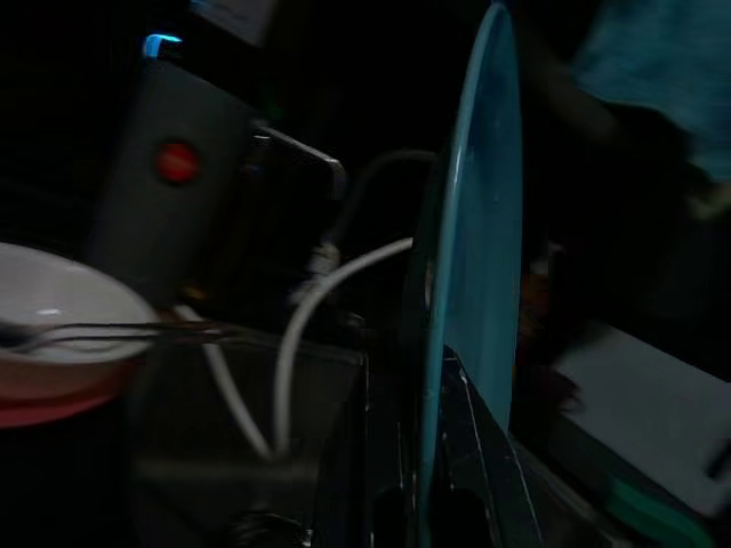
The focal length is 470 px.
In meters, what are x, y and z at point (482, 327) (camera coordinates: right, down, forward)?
(0.053, 0.025, 0.215)

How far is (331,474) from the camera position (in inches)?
2.72

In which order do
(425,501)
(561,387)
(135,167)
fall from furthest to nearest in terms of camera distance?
(561,387)
(135,167)
(425,501)

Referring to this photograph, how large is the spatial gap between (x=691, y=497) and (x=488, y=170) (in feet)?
2.360

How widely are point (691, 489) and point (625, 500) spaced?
0.205 metres

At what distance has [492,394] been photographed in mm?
222

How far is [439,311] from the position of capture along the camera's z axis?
0.081m

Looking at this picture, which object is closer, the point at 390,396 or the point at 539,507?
the point at 390,396

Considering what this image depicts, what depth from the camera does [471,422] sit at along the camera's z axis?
0.239ft

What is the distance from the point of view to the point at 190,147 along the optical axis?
46.8 centimetres

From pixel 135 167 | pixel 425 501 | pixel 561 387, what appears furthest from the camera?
pixel 561 387

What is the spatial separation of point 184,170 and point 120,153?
7.4 cm

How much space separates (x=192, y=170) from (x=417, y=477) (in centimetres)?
46.8

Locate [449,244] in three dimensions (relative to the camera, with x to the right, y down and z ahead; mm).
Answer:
(14, -5, 82)

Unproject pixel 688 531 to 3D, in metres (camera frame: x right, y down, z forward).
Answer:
(0.351, 0.283, 0.508)

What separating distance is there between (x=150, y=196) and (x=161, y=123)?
74mm

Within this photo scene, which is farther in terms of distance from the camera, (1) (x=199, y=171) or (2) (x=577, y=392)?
(2) (x=577, y=392)

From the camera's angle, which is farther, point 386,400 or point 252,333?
point 252,333

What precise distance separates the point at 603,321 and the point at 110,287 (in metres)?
0.807

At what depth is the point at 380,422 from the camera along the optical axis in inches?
2.93

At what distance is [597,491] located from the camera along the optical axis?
58.7cm

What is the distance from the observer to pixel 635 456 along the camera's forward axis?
723mm

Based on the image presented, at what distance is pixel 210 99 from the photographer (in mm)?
459
